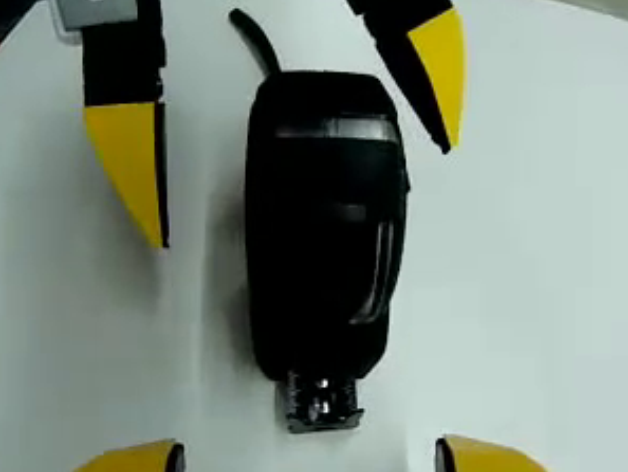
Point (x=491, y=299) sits 18.1 centimetres from the camera.
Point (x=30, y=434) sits 13.4 centimetres from the camera.
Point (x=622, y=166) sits 24.1 centimetres from the camera.
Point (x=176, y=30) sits 29.8 centimetres from the camera.
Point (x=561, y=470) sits 13.7 centimetres from the camera.
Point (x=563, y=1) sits 235.2 centimetres from the camera.
